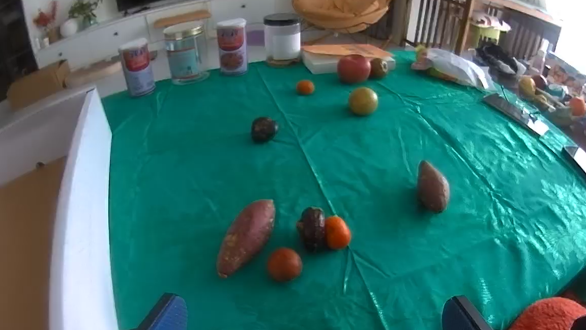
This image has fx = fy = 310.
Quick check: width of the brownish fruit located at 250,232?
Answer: Approx. 37 millimetres
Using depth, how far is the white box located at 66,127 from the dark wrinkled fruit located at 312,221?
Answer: Approx. 435 millimetres
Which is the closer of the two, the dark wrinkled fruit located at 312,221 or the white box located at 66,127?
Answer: The dark wrinkled fruit
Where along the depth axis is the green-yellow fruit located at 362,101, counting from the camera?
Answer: Approx. 489 millimetres
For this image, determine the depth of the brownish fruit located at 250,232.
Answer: Approx. 291 millimetres
